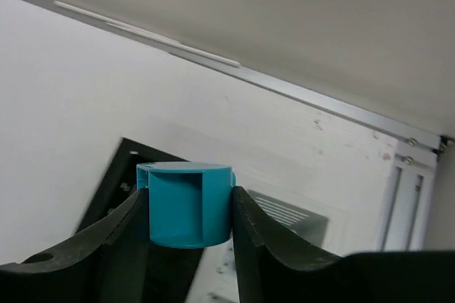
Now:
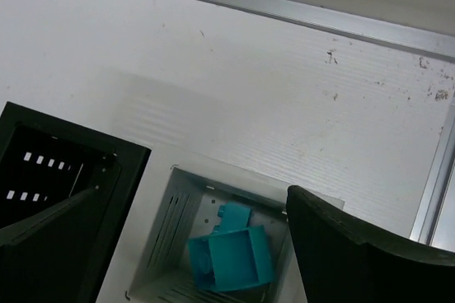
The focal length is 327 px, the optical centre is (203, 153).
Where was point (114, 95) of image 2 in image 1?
[156, 136]
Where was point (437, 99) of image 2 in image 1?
[384, 159]
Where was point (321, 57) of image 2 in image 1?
[310, 124]
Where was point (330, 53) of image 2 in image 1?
[316, 122]
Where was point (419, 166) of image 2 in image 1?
[375, 203]
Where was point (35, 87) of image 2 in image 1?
[85, 124]
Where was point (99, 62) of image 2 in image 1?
[143, 110]
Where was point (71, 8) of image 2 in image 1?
[118, 64]
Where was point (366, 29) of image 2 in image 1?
[339, 108]
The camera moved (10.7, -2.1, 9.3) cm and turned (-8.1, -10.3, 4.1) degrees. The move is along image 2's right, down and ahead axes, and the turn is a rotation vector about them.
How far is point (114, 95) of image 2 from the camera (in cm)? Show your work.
Same point in image 1: (156, 136)
Lens distortion: small
Without the rotation = (156, 136) rotated by (8.1, 10.3, -4.1) degrees = (212, 91)
Parallax in x = 212 - 114 = 98 px
Pixels from centre = 212 - 203 = 9 px
Depth = (focal length * move right - pixels from centre * move ahead) / parallax = (327 * 10.7 - 9 * 9.3) / 98 = (3498.9 - 83.7) / 98 = 3415.2 / 98 = 34.8 cm
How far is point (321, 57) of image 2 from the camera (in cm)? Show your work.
Same point in image 1: (310, 124)
Lens distortion: small
Without the rotation = (310, 124) rotated by (8.1, 10.3, -4.1) degrees = (379, 61)
Parallax in x = 379 - 321 = 58 px
Pixels from centre = 379 - 203 = 176 px
Depth = (focal length * move right - pixels from centre * move ahead) / parallax = (327 * 10.7 - 176 * 9.3) / 58 = (3498.9 - 1636.8) / 58 = 1862.1 / 58 = 32.1 cm
